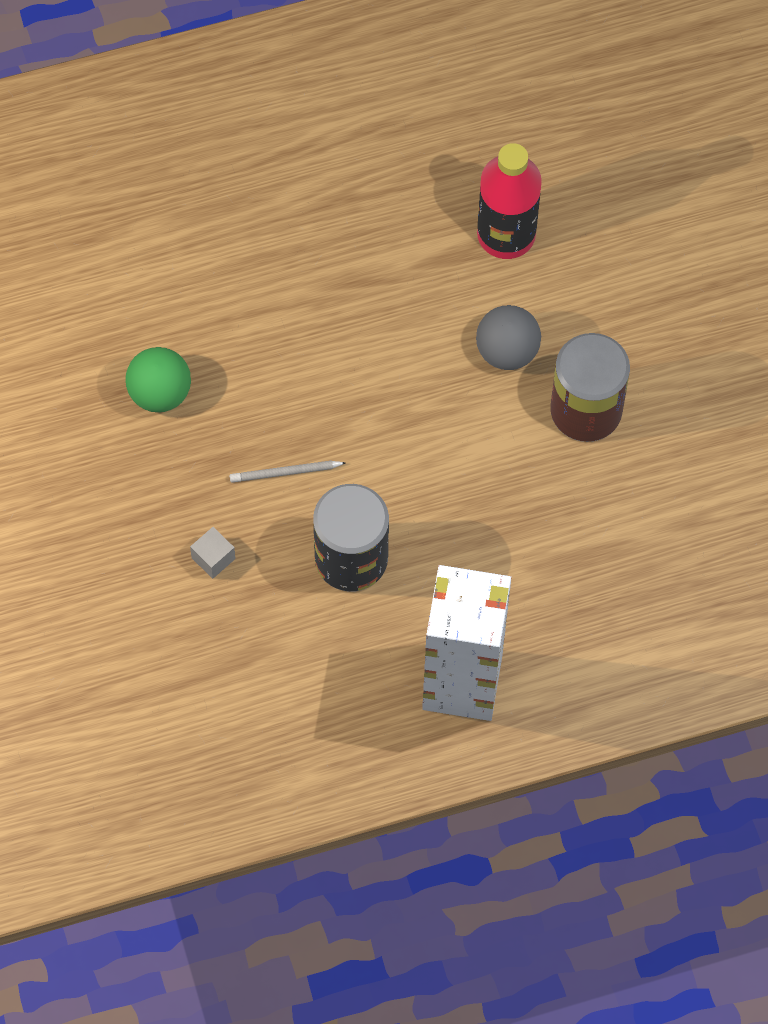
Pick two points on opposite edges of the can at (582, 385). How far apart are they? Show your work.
Physical size ≈ 7.3 cm
Endpoints: (553, 381), (625, 393)
Apparent size = √((625 − 553)² + (393 − 381)²) = 73 px
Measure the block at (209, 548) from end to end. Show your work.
Physical size ≈ 3.8 cm
Endpoints: (199, 538), (226, 565)
Apparent size = √((226 − 199)² + (565 − 538)²) = 38 px
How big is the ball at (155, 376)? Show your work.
Physical size ≈ 6.6 cm
Endpoints: (135, 356), (181, 402)
Apparent size = √((181 − 135)² + (402 − 356)²) = 65 px
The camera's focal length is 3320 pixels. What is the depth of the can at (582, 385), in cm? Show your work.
Distance from the camera = focal length × physical size ÷ apparent size = 3320 × 7.3 ÷ 73 = 332.0 cm
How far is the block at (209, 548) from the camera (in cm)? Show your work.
Distance from the camera = focal length × physical size ÷ apparent size = 3320 × 3.8 ÷ 38 = 332.0 cm
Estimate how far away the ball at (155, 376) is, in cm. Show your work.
Distance from the camera = focal length × physical size ÷ apparent size = 3320 × 6.6 ÷ 65 = 337.1 cm
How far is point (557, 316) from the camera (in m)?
3.44
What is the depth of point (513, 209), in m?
3.37
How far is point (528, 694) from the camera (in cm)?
328.4
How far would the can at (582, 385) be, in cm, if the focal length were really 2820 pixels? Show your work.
Distance from the camera = focal length × physical size ÷ apparent size = 2820 × 7.3 ÷ 73 = 282.0 cm
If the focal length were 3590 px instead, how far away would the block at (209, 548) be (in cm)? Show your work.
Distance from the camera = focal length × physical size ÷ apparent size = 3590 × 3.8 ÷ 38 = 359.0 cm
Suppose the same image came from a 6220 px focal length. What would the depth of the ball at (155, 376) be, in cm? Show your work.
Distance from the camera = focal length × physical size ÷ apparent size = 6220 × 6.6 ÷ 65 = 631.6 cm
